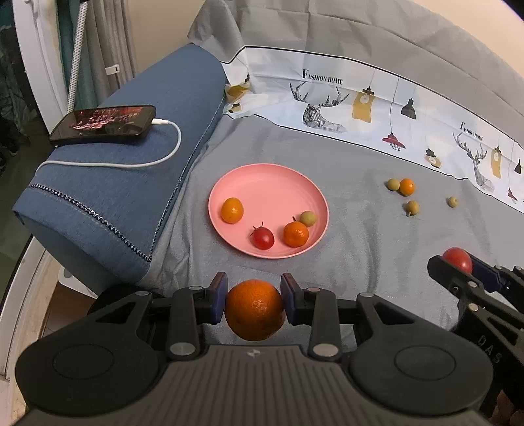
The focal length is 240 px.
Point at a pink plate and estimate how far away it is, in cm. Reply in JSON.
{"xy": [262, 183], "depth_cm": 43.6}
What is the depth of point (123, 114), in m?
0.278
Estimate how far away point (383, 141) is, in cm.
57.7
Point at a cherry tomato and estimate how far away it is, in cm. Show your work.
Location: (262, 238)
Endpoints: (253, 229), (271, 247)
Size in pixels = √((271 − 253)² + (247 − 229)²) = 25 px
Physical size ≈ 3.7 cm
Depth = focal length × physical size ÷ size in pixels = 240 × 3.7 ÷ 25 = 35.5 cm
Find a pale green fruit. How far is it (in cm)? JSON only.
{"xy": [308, 218], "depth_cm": 38.1}
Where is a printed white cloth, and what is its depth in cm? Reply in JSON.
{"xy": [376, 108], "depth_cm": 61.5}
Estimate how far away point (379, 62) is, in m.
0.515
